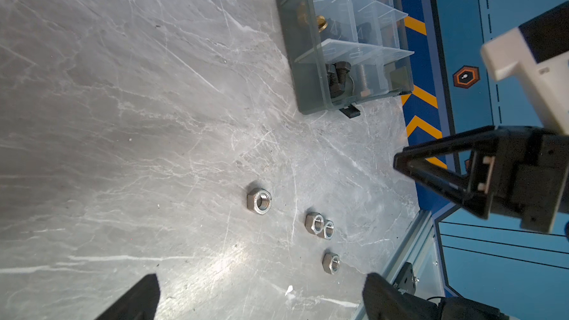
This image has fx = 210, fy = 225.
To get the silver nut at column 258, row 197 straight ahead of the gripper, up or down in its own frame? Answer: down
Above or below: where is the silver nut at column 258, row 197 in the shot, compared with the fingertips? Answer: above
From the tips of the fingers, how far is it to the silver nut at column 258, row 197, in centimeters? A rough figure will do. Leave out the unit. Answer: 13
